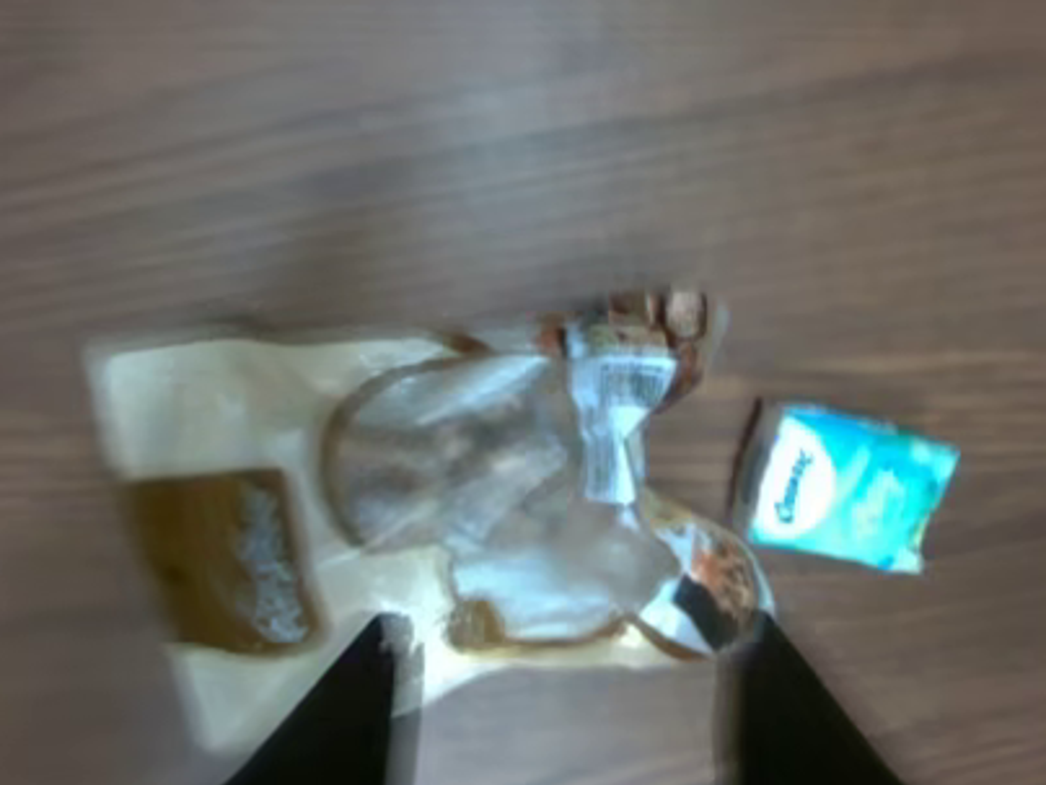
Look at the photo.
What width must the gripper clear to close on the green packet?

7.2 centimeters

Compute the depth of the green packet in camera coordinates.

31.2 centimeters

